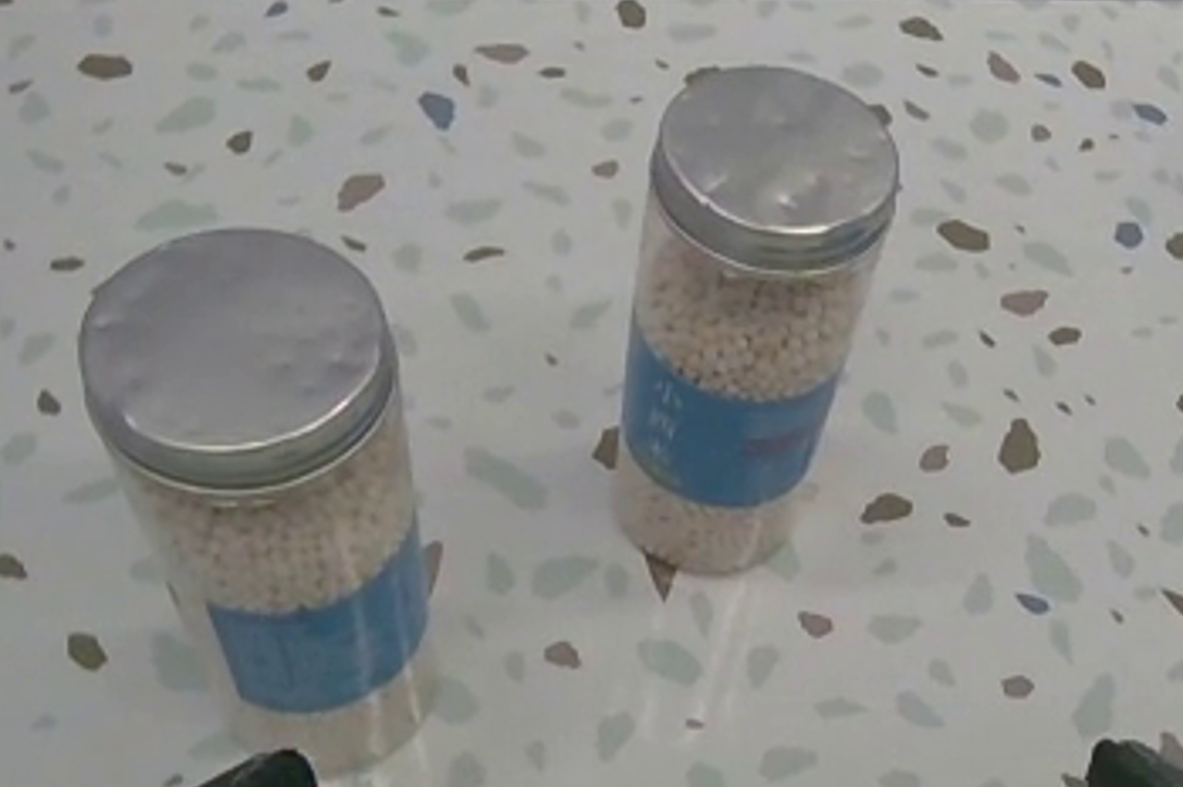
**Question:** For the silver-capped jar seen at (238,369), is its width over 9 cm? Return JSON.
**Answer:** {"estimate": false}

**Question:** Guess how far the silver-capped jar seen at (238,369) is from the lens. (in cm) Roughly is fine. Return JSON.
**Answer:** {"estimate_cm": 25}

